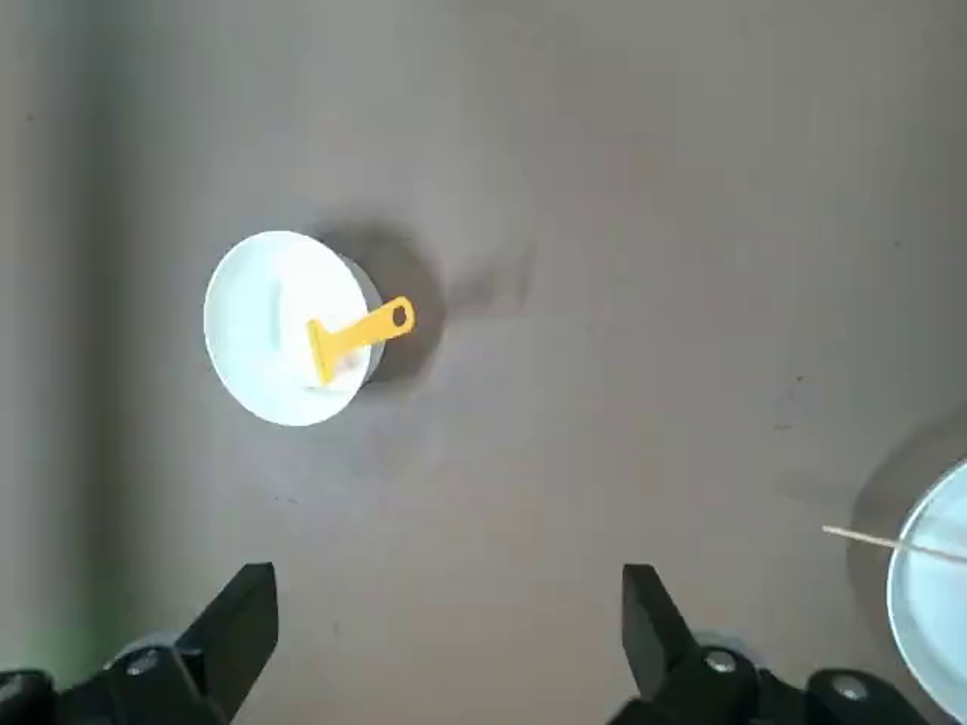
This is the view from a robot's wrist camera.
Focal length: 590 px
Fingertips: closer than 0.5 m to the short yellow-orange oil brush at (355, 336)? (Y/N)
Y.
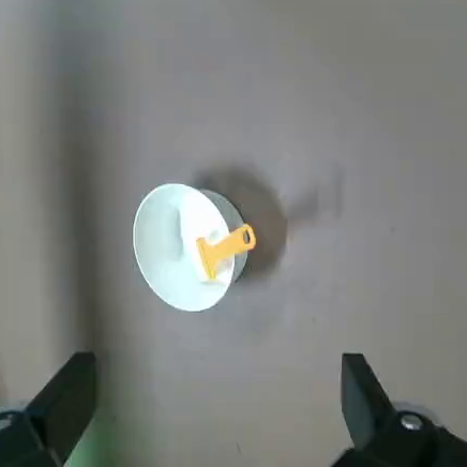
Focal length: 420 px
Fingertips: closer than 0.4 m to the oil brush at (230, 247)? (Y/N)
Y.
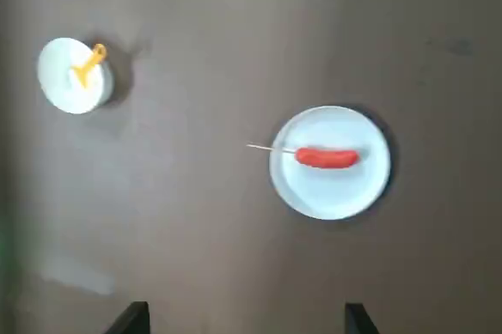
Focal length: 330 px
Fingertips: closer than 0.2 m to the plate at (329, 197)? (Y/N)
N.
